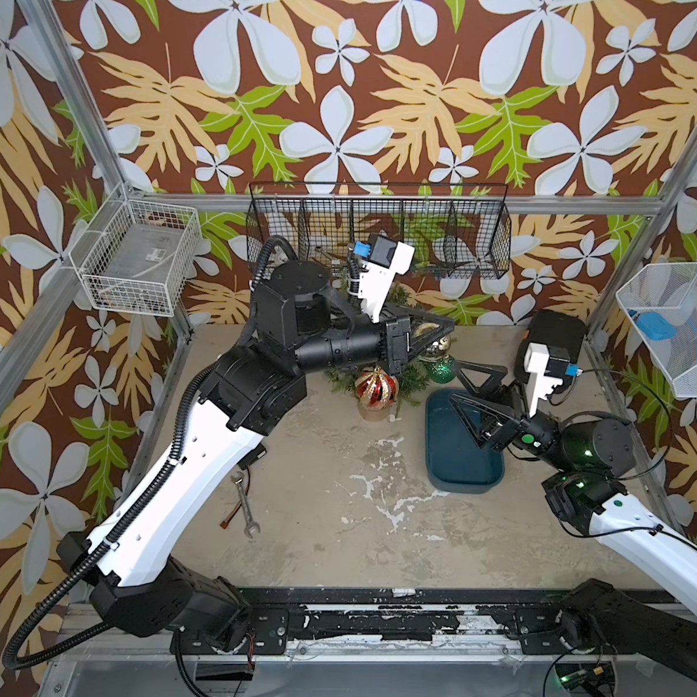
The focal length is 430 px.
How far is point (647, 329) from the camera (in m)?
0.868
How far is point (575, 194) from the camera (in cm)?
95.6
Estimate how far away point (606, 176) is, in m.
0.925
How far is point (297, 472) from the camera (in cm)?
95.1
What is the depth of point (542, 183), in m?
0.939
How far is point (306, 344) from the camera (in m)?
0.455
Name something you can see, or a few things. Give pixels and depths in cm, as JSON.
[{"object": "blue object in basket", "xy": [654, 324], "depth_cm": 88.0}, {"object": "white wire basket", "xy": [139, 257], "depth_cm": 87.4}, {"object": "black base rail", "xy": [413, 620], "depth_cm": 77.4}, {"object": "silver wrench", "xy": [237, 477], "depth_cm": 93.6}]
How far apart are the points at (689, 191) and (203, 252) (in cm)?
112.2
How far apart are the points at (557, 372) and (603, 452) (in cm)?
10.6
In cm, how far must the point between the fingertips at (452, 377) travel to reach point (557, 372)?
13.0
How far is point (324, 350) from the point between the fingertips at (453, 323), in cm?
16.4
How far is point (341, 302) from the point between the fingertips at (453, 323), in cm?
17.1
